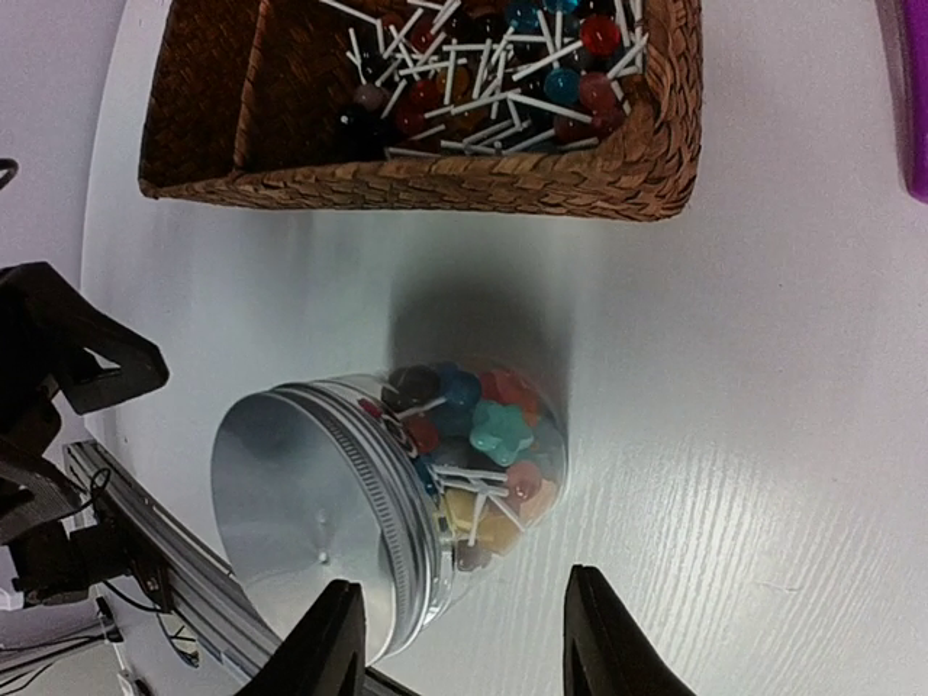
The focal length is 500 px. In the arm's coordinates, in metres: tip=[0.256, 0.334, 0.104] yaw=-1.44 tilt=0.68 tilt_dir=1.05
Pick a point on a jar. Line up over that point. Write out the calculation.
Jar: at (398, 482)
Going straight down, the gripper lands at: (601, 465)
Error right in the image ~ -0.022 m
Error up in the image ~ 0.020 m (as if seen from straight overhead; perspective puts the point's pixel below the landing spot)
Image right, in the arm's axes = (cos(yaw), sin(yaw)) = (cos(-1.44), sin(-1.44)) = (0.130, -0.991)
Image up, in the arm's axes = (-sin(yaw), cos(yaw)) = (0.991, 0.130)
Move = error right * image right + error up * image up = -0.022 * (0.130, -0.991) + 0.020 * (0.991, 0.130) = (0.017, 0.024) m
Goal = tip + move = (0.256, 0.334) + (0.017, 0.024) = (0.273, 0.358) m
Distance to move = sqrt(0.017**2 + 0.024**2) = 0.029 m
Lined up to begin with (within 0.02 m)? 0.029 >= 0.02, so no
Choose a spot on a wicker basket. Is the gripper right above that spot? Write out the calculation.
Wicker basket: at (255, 79)
Going straight down, the gripper lands at: (601, 465)
Error right in the image ~ -0.105 m
Error up in the image ~ 0.152 m
Image right, in the arm's axes = (cos(yaw), sin(yaw)) = (cos(-1.44), sin(-1.44)) = (0.130, -0.991)
Image up, in the arm's axes = (-sin(yaw), cos(yaw)) = (0.991, 0.130)
Move = error right * image right + error up * image up = -0.105 * (0.130, -0.991) + 0.152 * (0.991, 0.130) = (0.137, 0.124) m
Goal = tip + move = (0.256, 0.334) + (0.137, 0.124) = (0.393, 0.458) m
Distance to move = sqrt(0.137**2 + 0.124**2) = 0.185 m
Lined up (within 0.02 m)? 0.185 >= 0.02, so no
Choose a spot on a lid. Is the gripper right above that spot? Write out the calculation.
Lid: at (308, 515)
Going straight down, the gripper lands at: (601, 465)
Error right in the image ~ -0.043 m
Error up in the image ~ 0.009 m (as if seen from straight overhead; perspective puts the point's pixel below the landing spot)
Image right, in the arm's axes = (cos(yaw), sin(yaw)) = (cos(-1.44), sin(-1.44)) = (0.130, -0.991)
Image up, in the arm's axes = (-sin(yaw), cos(yaw)) = (0.991, 0.130)
Move = error right * image right + error up * image up = -0.043 * (0.130, -0.991) + 0.009 * (0.991, 0.130) = (0.003, 0.044) m
Goal = tip + move = (0.256, 0.334) + (0.003, 0.044) = (0.259, 0.378) m
Distance to move = sqrt(0.003**2 + 0.044**2) = 0.044 m
Lined up (within 0.02 m)? 0.044 >= 0.02, so no
